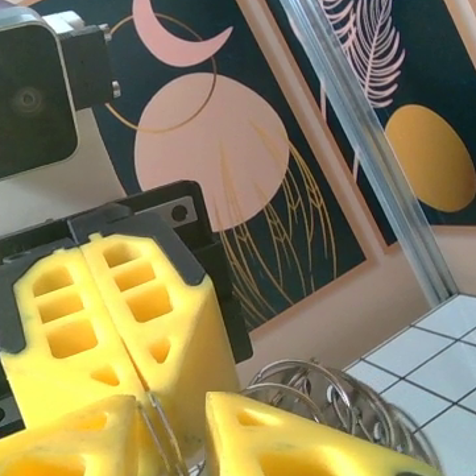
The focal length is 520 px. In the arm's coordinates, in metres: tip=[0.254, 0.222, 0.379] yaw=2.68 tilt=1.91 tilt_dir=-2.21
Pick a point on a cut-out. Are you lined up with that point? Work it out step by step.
Cut-out: pixel (75, 338)
Spot straight below the gripper: (173, 420)
Gap right in the image ≈ -0.015 m
Gap up in the image ≈ 0.024 m
Image right, in the arm's axes = (cos(yaw), sin(yaw)) = (cos(2.68), sin(2.68)) = (-0.895, 0.445)
Image up, in the arm's axes = (-sin(yaw), cos(yaw)) = (-0.445, -0.895)
Move = gap right × image right + gap up × image up = -0.015 × (-0.895, 0.445) + 0.024 × (-0.445, -0.895) = (0.003, -0.028) m
Target = tip + move = (0.254, 0.222) + (0.003, -0.028) = (0.257, 0.194) m
Distance to move = √(0.003² + (-0.028)²) = 0.028 m
Lined up (within 0.02 m)? 0.028 ≥ 0.02, so no
